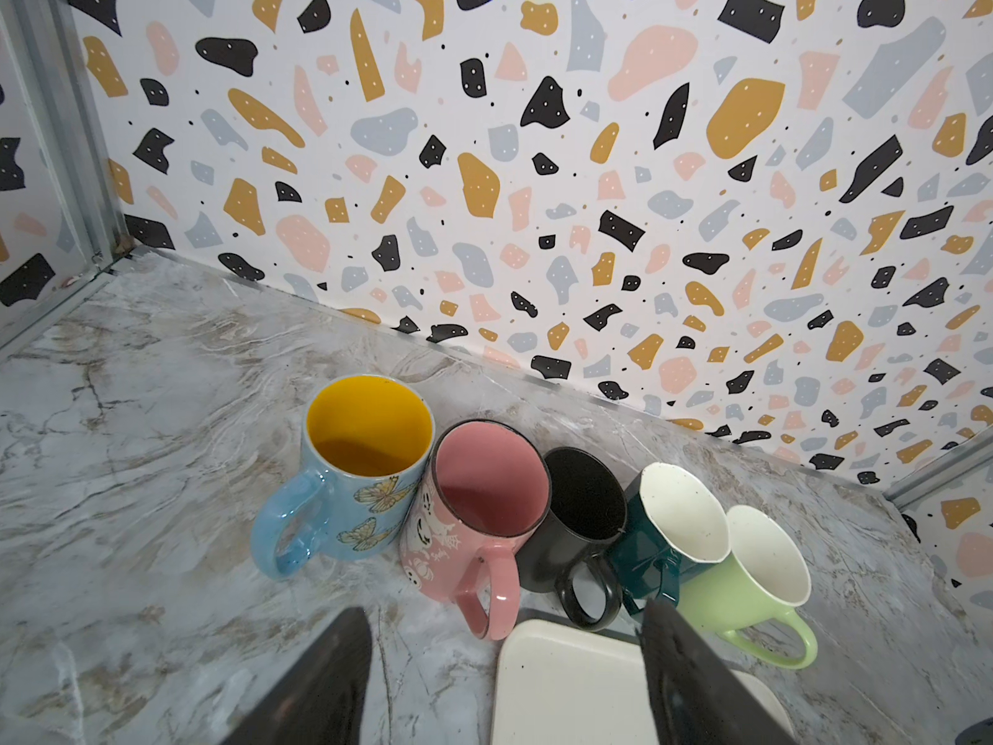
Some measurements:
If the arm picks up objects in order from the right of the image to the left, which does it grab first, the pink mug at (480, 508) or the green mug at (748, 591)?
Answer:
the green mug
A tight bounding box around the green mug at (748, 591) must grow to also include the butterfly mug at (335, 513). Which side edge has to be pushed outward, the right or left one?
Answer:
left
A list of the two items meant to run from left to right was accidentally written right to left. Which item heads that mistaken list, the black mug at (542, 554) or the butterfly mug at (335, 513)?
Answer:
the black mug
